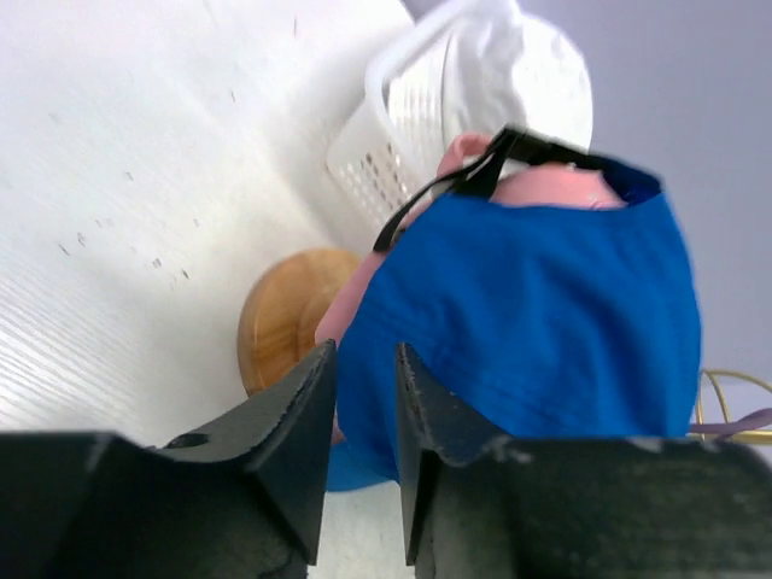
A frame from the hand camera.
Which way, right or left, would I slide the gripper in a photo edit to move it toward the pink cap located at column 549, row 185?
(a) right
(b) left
a
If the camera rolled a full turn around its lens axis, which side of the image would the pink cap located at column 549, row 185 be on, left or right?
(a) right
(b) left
a
